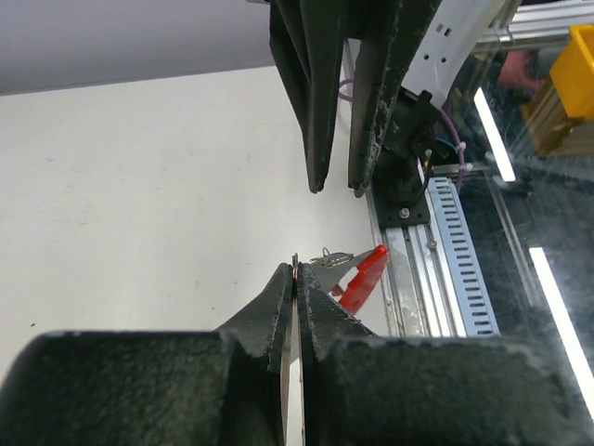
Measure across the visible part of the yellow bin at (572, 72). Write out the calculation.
True size ≈ 13.1 cm
Edges: (572, 26), (572, 117)
Apparent size = 117 - 26 = 91 px
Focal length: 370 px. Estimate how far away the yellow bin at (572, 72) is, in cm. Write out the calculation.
Depth = focal length · true size / apparent size = 370 · 13.1 / 91 = 53.3 cm
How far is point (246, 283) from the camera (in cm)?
47.1
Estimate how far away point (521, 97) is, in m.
0.584
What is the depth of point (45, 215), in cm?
54.1
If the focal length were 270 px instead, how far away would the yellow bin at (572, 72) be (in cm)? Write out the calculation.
Depth = focal length · true size / apparent size = 270 · 13.1 / 91 = 38.9 cm
